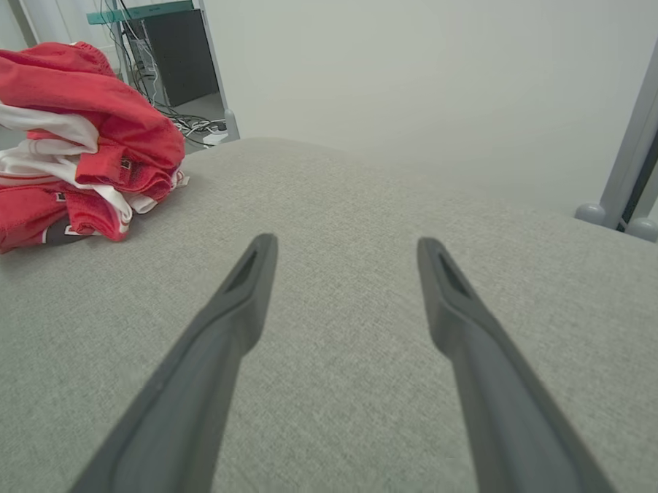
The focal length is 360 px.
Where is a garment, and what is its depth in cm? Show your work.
Position in the image: (101, 145)
Edges: (14, 188), (119, 81)
Span in the image = sqrt((119 - 14)^2 + (188 - 81)^2) = 150 px
True span ≈ 13.1 cm
Depth = focal length * true span / span in the image = 360 * 13.1 / 150 = 31.4 cm
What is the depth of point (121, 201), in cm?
29.8
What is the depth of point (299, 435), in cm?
16.5
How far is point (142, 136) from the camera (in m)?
0.32
